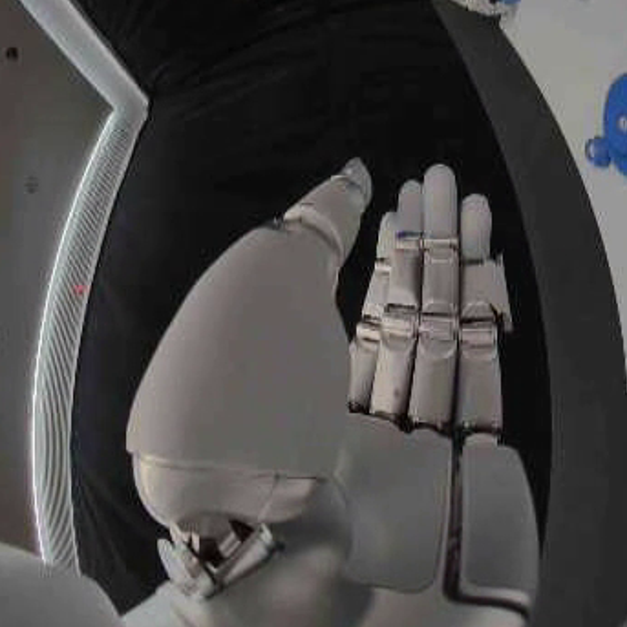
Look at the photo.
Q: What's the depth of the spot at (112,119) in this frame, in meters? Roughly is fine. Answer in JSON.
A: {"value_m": 1.13}
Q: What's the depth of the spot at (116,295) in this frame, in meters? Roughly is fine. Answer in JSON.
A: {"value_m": 1.00}
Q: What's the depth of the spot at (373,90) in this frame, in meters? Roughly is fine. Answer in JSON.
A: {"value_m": 0.72}
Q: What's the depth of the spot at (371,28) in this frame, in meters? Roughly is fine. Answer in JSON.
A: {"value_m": 0.79}
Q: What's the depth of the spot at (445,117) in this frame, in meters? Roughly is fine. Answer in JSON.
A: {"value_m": 0.60}
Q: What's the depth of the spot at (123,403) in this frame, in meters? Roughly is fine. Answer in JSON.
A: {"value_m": 0.85}
